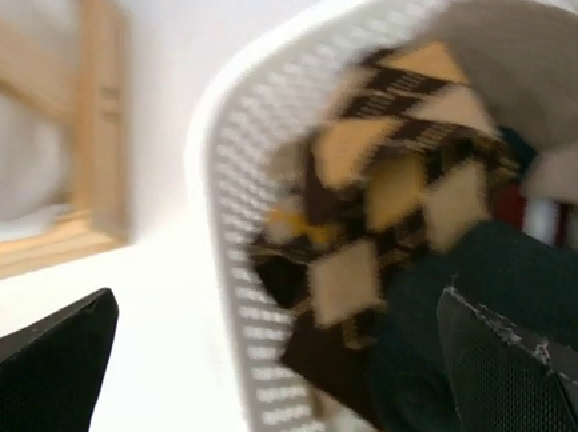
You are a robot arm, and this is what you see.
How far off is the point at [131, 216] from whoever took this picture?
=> 431 mm
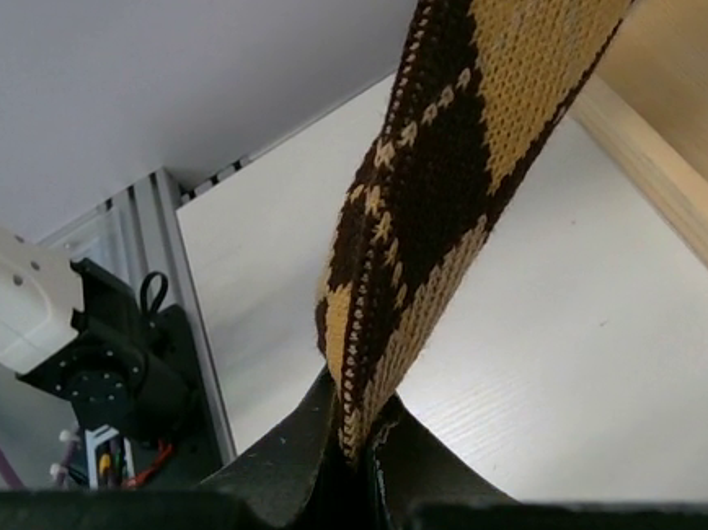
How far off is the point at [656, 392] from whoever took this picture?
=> 375 mm
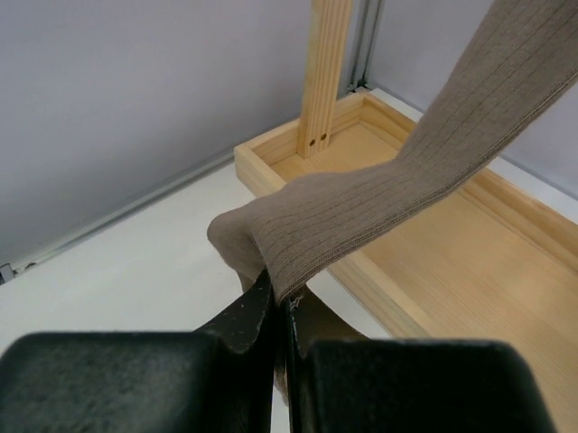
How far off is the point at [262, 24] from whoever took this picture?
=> 485 mm
